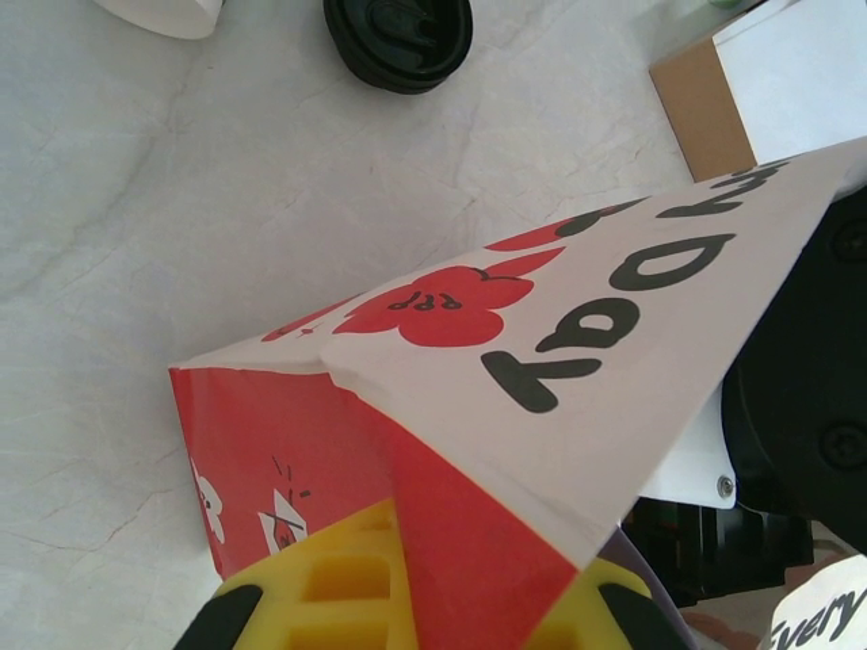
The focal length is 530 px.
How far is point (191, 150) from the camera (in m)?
0.284
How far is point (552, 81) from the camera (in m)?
0.403
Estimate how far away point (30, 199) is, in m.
0.250
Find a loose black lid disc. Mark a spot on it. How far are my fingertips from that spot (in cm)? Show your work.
Where the fingertips would meet: pixel (430, 527), depth ~ 9.3 cm
Loose black lid disc: pixel (397, 39), depth ~ 32.2 cm
Forward = object depth - fingertip depth = 32.2 - 9.3 = 22.9 cm
Right of the fingertips ~ -1.8 cm
Down from the fingertips ~ -21.0 cm
Distance = sqrt(forward**2 + right**2 + down**2) = sqrt(22.9**2 + (-1.8)**2 + (-21.0)**2) = 31.1 cm
